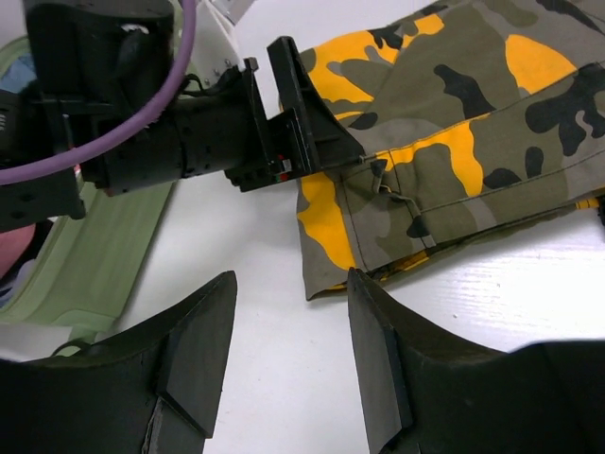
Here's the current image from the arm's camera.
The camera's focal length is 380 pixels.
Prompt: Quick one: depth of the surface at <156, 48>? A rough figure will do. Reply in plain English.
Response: Approximately 0.19 m.

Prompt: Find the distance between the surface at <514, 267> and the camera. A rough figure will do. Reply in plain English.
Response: Approximately 0.28 m.

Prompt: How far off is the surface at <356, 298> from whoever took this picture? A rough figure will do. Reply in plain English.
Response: About 0.12 m from the camera.

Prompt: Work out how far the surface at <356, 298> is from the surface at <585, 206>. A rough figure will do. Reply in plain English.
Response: Roughly 0.25 m in a straight line.

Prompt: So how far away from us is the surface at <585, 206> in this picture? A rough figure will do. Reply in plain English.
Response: Around 0.27 m.

